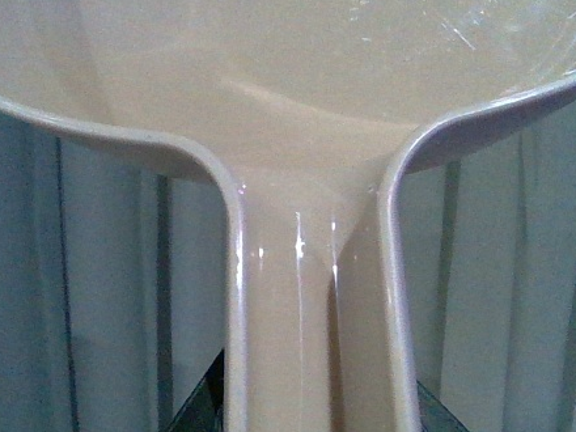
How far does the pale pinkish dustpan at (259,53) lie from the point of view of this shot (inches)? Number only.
6.8
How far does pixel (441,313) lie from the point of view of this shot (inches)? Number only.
28.0
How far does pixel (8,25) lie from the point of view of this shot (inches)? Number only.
6.5
